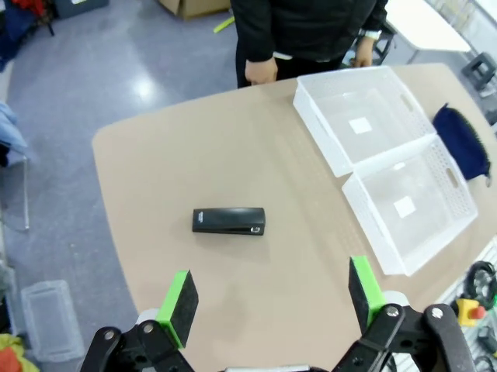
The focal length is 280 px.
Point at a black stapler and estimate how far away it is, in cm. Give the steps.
Position in the image: (229, 220)
Endpoints: (192, 221), (265, 221)
Apparent size = 265 - 192 = 73 px
Physical size ≈ 11.2 cm
Distance = focal length × physical size / apparent size = 280 × 11.2 / 73 = 43.0 cm
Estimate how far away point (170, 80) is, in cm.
170.0
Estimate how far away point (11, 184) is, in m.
1.25
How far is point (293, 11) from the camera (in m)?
0.58
